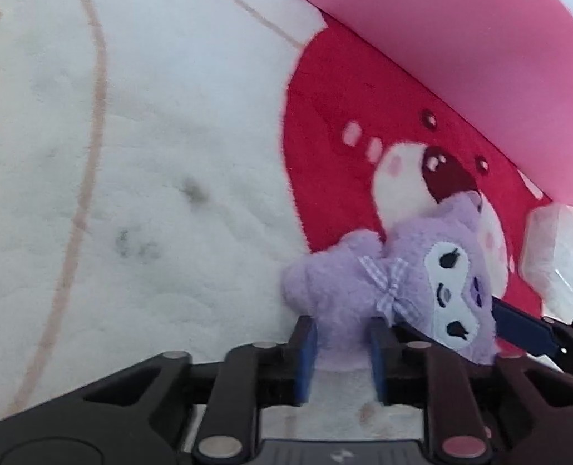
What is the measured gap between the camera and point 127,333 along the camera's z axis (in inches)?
5.36

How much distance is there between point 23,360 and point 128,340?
0.132 ft

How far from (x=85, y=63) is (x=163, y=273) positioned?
0.096m

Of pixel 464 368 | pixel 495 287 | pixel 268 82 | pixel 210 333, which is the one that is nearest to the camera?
pixel 464 368

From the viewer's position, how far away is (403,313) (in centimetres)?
15.9

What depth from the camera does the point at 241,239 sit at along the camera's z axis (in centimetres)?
16.7

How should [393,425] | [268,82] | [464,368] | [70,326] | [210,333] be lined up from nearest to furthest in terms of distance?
[464,368] → [70,326] → [210,333] → [393,425] → [268,82]

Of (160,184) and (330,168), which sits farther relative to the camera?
(330,168)

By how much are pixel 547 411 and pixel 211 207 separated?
0.137m

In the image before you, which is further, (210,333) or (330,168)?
(330,168)

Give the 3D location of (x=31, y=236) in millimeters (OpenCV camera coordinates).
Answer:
(-91, 1, 128)

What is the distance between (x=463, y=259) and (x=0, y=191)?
0.633ft

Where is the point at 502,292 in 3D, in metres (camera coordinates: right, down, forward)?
(0.133, 0.038, 0.231)

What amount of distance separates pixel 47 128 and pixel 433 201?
0.194 meters

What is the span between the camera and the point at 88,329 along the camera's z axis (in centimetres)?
13.0

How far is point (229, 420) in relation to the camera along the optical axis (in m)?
0.071

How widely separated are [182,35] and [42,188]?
96 millimetres

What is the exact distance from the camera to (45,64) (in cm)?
14.4

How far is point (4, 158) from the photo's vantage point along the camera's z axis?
0.129 meters

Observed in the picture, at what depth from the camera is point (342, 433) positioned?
0.524 ft

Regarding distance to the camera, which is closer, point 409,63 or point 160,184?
point 160,184

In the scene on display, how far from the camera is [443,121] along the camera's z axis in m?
0.240

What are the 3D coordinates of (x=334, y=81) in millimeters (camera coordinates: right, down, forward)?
(24, -80, 210)
